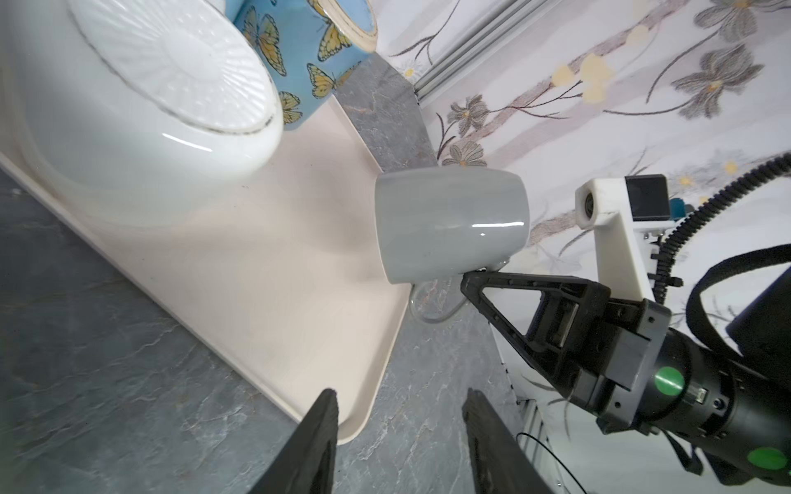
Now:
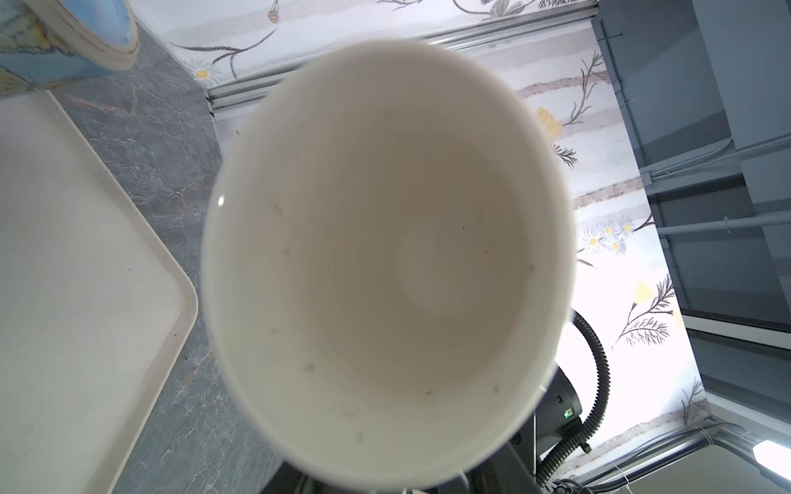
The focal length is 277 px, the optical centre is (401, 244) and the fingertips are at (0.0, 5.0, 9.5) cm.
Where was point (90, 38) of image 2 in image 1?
[356, 29]
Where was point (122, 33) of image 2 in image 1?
[369, 21]
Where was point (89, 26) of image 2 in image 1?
[355, 21]
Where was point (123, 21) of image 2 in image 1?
[370, 14]
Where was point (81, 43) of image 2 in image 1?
[352, 34]
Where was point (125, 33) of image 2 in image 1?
[370, 22]
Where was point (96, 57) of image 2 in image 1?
[359, 43]
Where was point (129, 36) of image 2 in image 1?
[373, 24]
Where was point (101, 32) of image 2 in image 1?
[360, 24]
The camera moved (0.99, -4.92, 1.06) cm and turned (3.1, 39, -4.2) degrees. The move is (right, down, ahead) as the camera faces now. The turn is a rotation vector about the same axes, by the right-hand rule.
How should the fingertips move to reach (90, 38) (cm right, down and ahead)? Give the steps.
Same point in image 1: (356, 29)
Lens distortion: small
Without the rotation = (356, 29) rotated by (-3.1, -39, 4.2) degrees = (129, -44)
Shift in y = -44 − 38 = -82 px
Pixels from centre = -44 − 244 = -288 px
Depth = (focal length × move down − pixels from centre × move ahead) / shift = (277 × (-4.92) − (-288) × 1.06) / (-82) = (-1362.84 − (-305.28)) / (-82) = -1057.56 / (-82) = 12.9 cm
Right of the camera ≈ -14.5 cm
Down from the camera ≈ -9.0 cm
From the fingertips = (right, down, depth) − fingertips = (-14.5, -9.0, 12.9) − (0.0, 5.0, 9.5) = (-14.5, -14.0, 3.4) cm
Is that point where the fingertips would close? no
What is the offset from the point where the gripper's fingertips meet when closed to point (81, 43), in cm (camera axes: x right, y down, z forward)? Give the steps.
Same point in image 1: (352, 34)
Lens distortion: small
Without the rotation = (352, 34) rotated by (-3.1, -39, 4.2) degrees = (121, -42)
Shift in y = -42 − 43 = -85 px
Pixels from centre = -42 − 244 = -286 px
Depth = (focal length × move down − pixels from centre × move ahead) / shift = (277 × (-4.92) − (-286) × 1.06) / (-85) = (-1362.84 − (-303.16)) / (-85) = -1059.68 / (-85) = 12.5 cm
Right of the camera ≈ -14.5 cm
Down from the camera ≈ -8.5 cm
From the fingertips = (right, down, depth) − fingertips = (-14.5, -8.5, 12.5) − (0.0, 5.0, 9.5) = (-14.5, -13.5, 3.0) cm
Is that point where the fingertips would close? no
